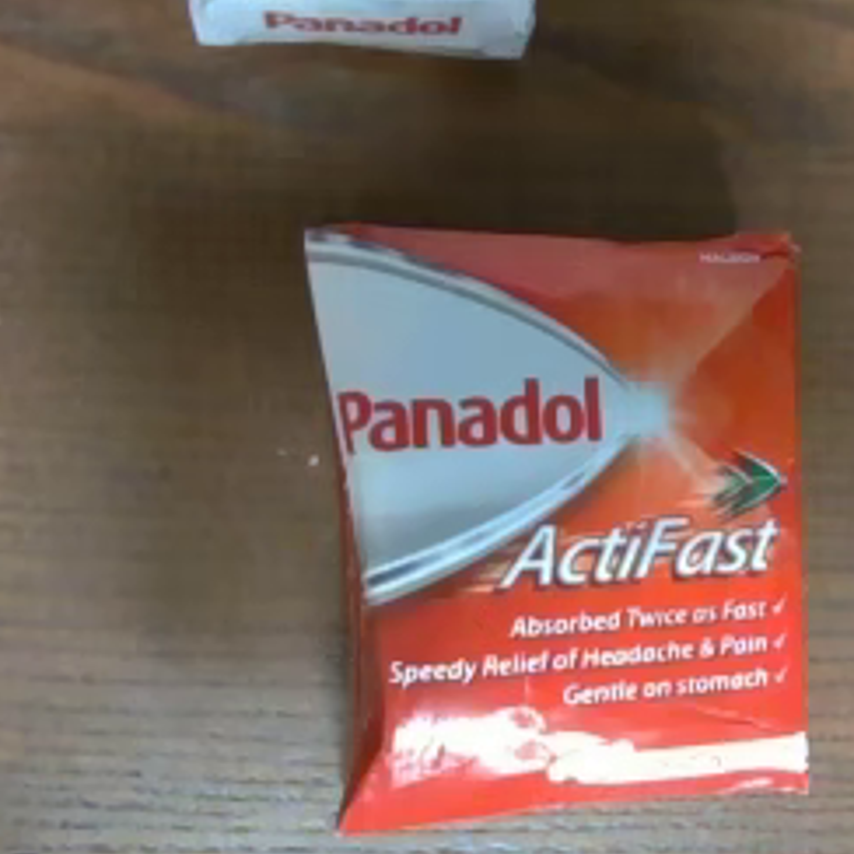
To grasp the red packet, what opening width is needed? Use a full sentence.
A grasp on the red packet requires a jaw opening of about 63 mm.
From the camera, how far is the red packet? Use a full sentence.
From the look of it, the red packet is 154 mm from the camera.
